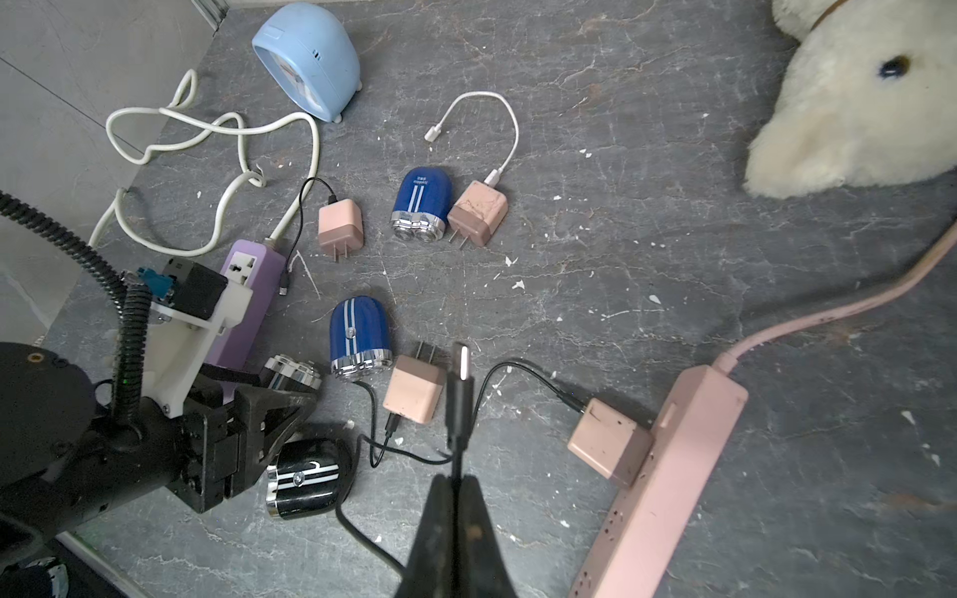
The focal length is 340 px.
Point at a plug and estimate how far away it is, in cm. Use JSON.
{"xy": [476, 215], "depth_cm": 31.1}
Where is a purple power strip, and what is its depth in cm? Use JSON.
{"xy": [260, 275], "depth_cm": 35.0}
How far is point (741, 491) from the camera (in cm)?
23.1
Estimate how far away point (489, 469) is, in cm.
27.1
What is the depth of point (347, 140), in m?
0.414
